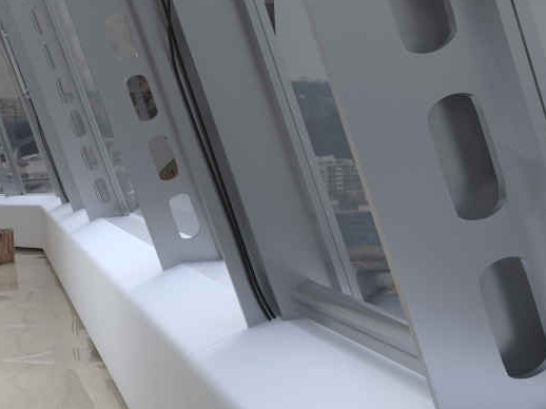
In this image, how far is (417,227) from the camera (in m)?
1.61

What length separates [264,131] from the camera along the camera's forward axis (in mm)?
2841

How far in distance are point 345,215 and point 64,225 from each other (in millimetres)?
5960

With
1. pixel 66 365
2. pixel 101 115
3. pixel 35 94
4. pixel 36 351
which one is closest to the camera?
pixel 66 365

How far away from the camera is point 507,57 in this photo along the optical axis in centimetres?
159

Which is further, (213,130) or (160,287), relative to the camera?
(160,287)

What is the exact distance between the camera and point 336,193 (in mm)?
2685

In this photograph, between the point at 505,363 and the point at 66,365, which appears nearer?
the point at 505,363

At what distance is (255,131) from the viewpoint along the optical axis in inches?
112

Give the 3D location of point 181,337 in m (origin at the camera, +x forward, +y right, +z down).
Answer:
(3.12, -0.31, 0.45)

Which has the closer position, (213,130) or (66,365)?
(213,130)

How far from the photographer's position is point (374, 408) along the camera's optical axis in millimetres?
2018

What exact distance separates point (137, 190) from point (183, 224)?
954 millimetres

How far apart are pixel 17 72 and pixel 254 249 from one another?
318 inches

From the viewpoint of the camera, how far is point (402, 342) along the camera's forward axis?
2173 millimetres

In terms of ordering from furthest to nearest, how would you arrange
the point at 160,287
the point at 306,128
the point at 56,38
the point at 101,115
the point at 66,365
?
the point at 56,38 → the point at 101,115 → the point at 66,365 → the point at 160,287 → the point at 306,128

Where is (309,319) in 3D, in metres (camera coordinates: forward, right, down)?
(2.89, 0.11, 0.35)

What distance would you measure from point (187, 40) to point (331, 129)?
0.54 meters

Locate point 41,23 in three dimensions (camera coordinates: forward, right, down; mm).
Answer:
(8680, -2174, -1704)

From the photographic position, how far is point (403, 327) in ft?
7.21

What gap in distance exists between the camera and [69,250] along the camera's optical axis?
24.4 ft

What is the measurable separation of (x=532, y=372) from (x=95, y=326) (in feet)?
14.2

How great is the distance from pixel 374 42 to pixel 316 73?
929 millimetres
